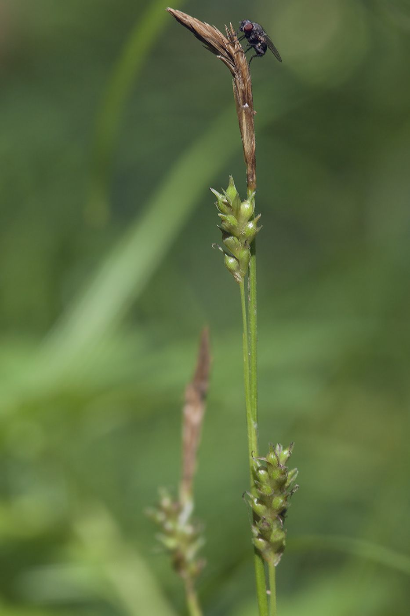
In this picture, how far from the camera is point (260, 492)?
Roughly 3.8 inches.

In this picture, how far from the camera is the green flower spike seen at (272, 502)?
Roughly 3.8 inches.

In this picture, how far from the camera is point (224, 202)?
Roughly 3.9 inches.

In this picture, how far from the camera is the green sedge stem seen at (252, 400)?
Roughly 3.7 inches.

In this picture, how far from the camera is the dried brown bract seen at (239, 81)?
Roughly 3.8 inches.

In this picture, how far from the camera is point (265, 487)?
Roughly 3.8 inches.

